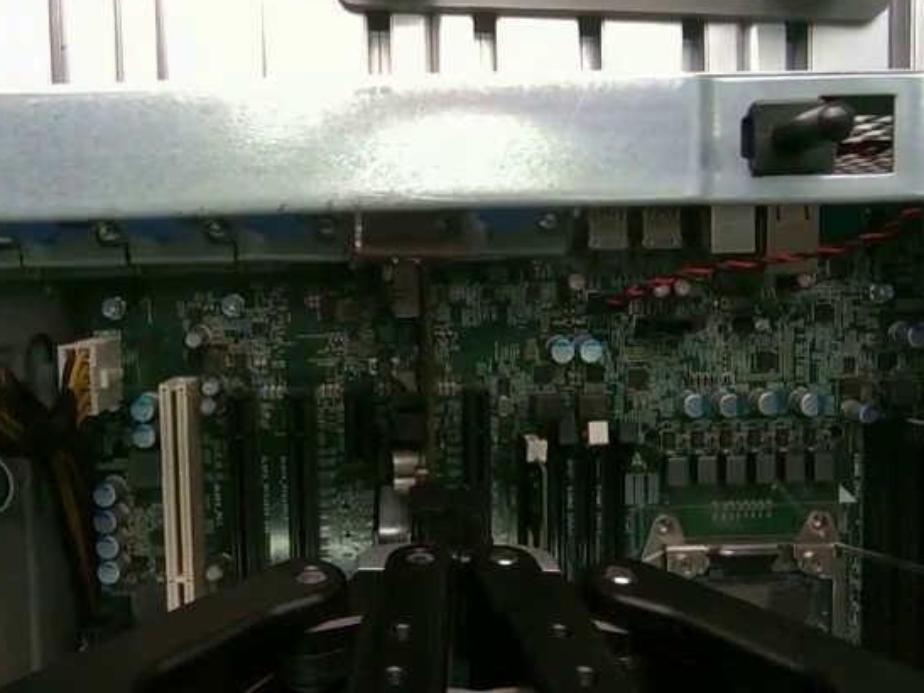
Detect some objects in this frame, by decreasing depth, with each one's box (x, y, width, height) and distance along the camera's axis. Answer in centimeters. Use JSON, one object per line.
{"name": "black memory slot", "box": [226, 392, 43, 186], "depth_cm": 23.4}
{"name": "black memory slot", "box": [284, 390, 37, 168], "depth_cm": 23.4}
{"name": "blue silver capacitor", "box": [840, 399, 40, 25], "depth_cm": 23.2}
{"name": "black memory slot", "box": [598, 443, 32, 116], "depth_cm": 22.9}
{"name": "blue silver capacitor", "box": [96, 554, 34, 31], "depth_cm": 22.8}
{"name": "blue silver capacitor", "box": [95, 536, 27, 25], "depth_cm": 22.7}
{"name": "blue silver capacitor", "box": [711, 389, 31, 30], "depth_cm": 22.7}
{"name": "blue silver capacitor", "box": [789, 387, 34, 30], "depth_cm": 22.7}
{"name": "blue silver capacitor", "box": [93, 475, 35, 32], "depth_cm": 22.7}
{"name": "blue silver capacitor", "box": [93, 504, 35, 30], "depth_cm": 22.7}
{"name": "blue silver capacitor", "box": [578, 336, 27, 29], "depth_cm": 22.7}
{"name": "blue silver capacitor", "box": [748, 389, 32, 28], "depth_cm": 22.6}
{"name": "blue silver capacitor", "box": [130, 423, 27, 27], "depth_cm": 22.6}
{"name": "blue silver capacitor", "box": [130, 392, 29, 31], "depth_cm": 22.6}
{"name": "blue silver capacitor", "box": [547, 335, 29, 30], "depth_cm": 22.6}
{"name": "black memory slot", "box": [461, 387, 31, 105], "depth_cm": 22.5}
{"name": "white expansion slot", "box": [159, 377, 45, 233], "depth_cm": 22.1}

